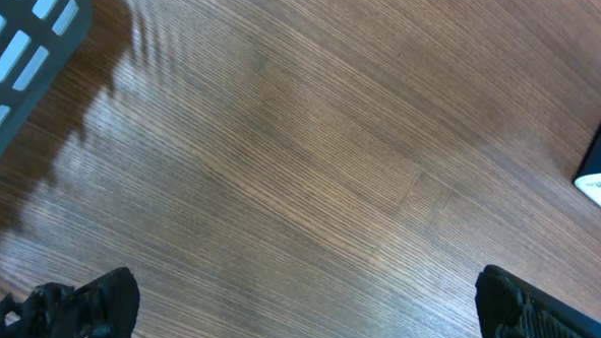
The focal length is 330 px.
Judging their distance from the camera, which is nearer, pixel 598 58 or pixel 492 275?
pixel 492 275

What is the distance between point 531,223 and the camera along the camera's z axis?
0.321 meters

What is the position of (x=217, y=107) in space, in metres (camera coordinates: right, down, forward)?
(-0.063, -0.047, 0.252)

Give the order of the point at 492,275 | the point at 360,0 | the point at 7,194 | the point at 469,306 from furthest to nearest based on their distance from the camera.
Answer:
the point at 469,306 > the point at 360,0 > the point at 7,194 > the point at 492,275

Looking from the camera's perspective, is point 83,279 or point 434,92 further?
point 434,92

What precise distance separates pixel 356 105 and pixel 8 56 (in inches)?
8.71

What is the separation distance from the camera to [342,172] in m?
0.275

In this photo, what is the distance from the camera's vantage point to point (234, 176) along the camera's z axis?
0.834ft

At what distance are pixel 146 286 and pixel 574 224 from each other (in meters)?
0.409

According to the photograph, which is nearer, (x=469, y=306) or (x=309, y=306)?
(x=309, y=306)

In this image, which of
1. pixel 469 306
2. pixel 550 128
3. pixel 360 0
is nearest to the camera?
pixel 360 0

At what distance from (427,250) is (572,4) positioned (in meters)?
0.304

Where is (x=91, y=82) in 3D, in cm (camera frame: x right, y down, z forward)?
(-14.6, -6.0, 23.2)

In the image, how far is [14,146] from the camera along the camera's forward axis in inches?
8.71

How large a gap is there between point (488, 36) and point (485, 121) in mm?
83

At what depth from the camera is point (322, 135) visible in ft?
0.891

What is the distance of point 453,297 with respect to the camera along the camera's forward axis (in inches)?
11.76

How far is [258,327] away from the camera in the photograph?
257mm

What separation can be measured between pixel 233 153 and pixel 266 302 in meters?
0.120

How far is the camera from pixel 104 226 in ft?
0.764

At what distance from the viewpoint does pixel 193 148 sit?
24.8cm

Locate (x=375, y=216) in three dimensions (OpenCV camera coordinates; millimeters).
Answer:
(65, 41, 281)

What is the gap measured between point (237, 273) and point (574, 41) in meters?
0.408
